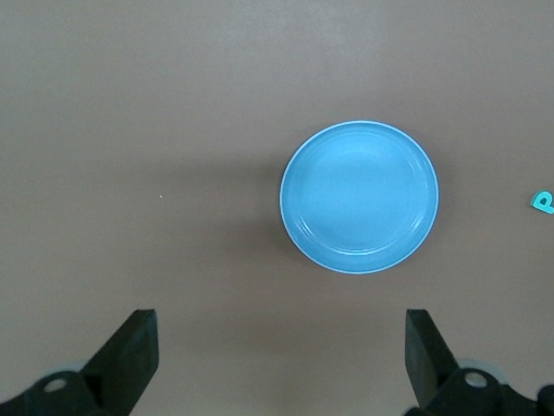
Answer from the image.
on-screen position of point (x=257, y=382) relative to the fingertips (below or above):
below
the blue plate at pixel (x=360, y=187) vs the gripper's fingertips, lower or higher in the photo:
higher
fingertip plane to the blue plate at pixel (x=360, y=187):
37.4 cm
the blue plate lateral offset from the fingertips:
7.5 cm right
